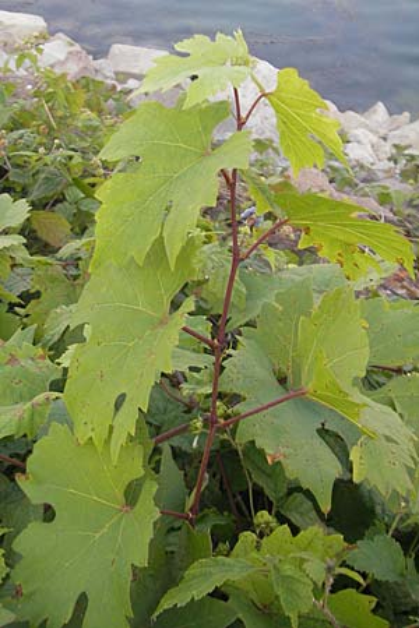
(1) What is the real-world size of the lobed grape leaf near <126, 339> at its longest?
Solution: Around 0.20 m long.
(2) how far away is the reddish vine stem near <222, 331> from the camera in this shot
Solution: It's roughly 1.23 m from the lens.
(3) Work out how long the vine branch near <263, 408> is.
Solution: It's 0.09 m long.
